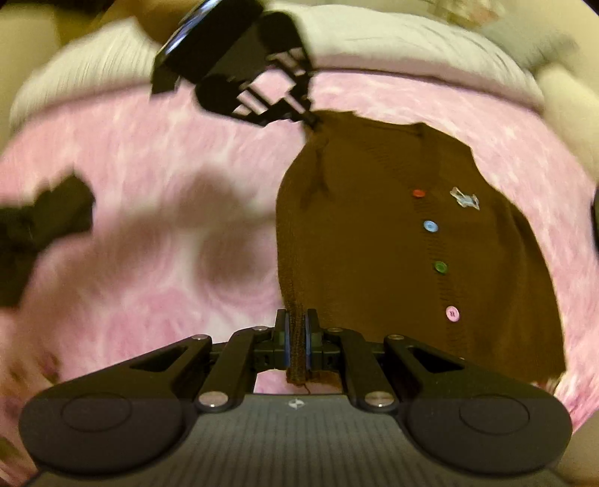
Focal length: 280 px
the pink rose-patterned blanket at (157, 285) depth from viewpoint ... 0.30 meters
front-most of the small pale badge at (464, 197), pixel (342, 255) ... pixel (342, 255)
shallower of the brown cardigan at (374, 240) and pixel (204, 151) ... the brown cardigan at (374, 240)
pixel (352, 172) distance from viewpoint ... 0.42 meters
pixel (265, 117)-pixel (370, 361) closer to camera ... pixel (370, 361)
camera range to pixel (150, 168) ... 0.42 meters
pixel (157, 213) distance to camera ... 0.36 meters
